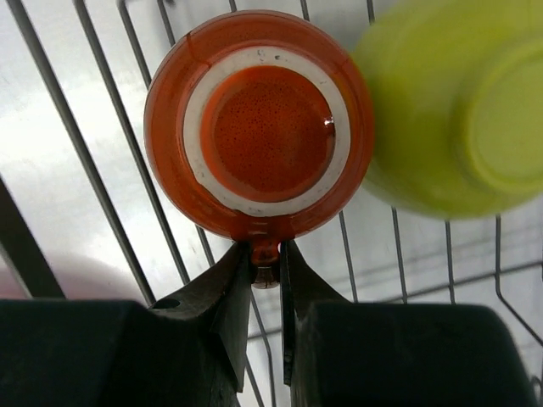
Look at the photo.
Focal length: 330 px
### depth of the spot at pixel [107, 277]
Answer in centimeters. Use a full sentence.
The z-distance from the camera to the spot at pixel [107, 277] is 20 centimeters.

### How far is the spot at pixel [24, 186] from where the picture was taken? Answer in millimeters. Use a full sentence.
Measured from the camera, the spot at pixel [24, 186] is 179 millimeters away.

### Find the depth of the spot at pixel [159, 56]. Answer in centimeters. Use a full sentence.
From the viewpoint of this photo, the spot at pixel [159, 56] is 16 centimeters away.

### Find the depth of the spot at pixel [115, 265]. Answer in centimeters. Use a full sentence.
Seen from the camera, the spot at pixel [115, 265] lies at a depth of 20 centimeters.

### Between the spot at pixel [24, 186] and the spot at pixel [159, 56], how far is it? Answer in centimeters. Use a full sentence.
The spot at pixel [24, 186] lies at a distance from the spot at pixel [159, 56] of about 10 centimeters.

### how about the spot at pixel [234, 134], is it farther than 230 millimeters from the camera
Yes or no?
No

